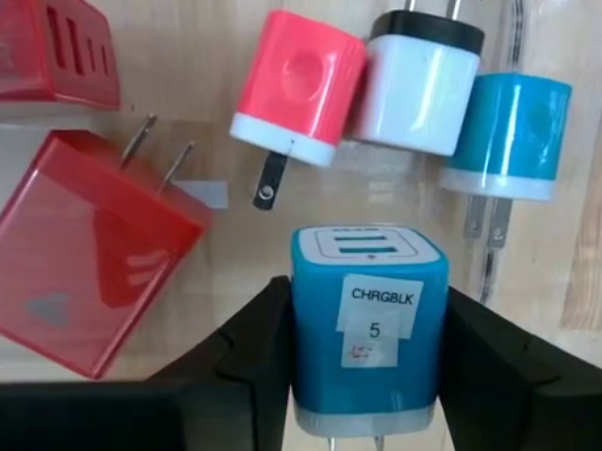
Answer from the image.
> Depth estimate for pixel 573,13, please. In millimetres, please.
143 millimeters
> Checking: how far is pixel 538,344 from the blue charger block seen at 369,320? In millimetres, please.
29 millimeters
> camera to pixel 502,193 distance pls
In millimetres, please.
118 millimeters
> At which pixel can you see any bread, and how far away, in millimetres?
I don't see any bread in this image.
